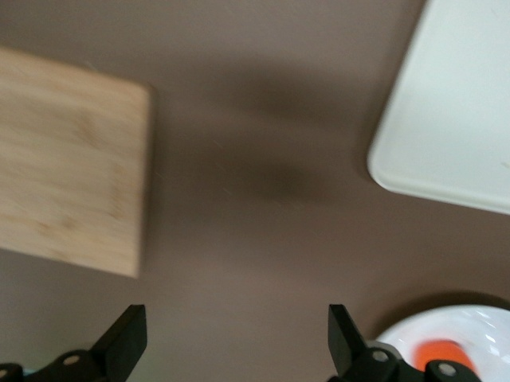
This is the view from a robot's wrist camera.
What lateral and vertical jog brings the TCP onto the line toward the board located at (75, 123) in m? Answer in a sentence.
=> In the plane normal to the approach direction, the tool must move to align with the board located at (75, 123) by 0.166 metres left and 0.119 metres up.
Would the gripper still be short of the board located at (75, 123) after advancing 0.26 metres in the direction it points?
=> no
